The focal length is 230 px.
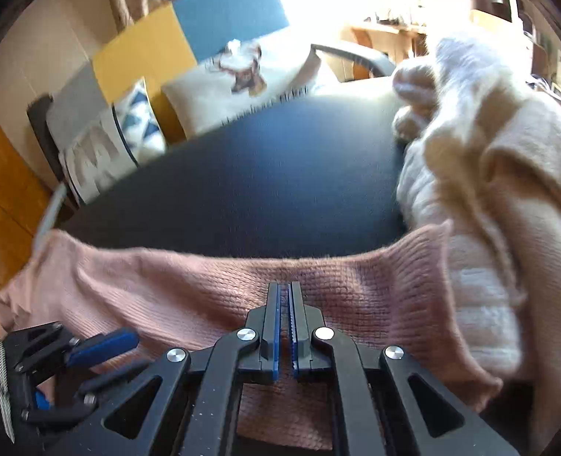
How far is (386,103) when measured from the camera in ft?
0.798

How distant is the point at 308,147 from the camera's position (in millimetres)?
223

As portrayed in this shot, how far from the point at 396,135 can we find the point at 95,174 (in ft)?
2.951

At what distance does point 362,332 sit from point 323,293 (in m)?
0.031

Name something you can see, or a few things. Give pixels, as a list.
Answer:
- cream knit (488, 176)

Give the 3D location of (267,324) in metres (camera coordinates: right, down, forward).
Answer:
(-0.005, 0.040, 0.089)

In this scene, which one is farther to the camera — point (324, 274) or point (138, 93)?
point (138, 93)

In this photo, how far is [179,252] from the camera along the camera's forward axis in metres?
0.190

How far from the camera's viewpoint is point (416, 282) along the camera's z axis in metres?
0.096

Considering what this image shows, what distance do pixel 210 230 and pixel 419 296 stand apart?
0.551 feet

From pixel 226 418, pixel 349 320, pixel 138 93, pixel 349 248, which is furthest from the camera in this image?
pixel 138 93

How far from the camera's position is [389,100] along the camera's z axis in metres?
0.245

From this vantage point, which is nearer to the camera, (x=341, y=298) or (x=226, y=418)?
(x=226, y=418)

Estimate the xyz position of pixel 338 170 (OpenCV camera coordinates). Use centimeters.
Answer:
(5.2, -5.2, 19.4)

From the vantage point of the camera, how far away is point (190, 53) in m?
0.559

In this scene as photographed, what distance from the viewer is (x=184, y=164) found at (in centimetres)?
27.2

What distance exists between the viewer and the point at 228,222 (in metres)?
0.194

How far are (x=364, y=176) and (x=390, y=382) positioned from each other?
16.4 centimetres
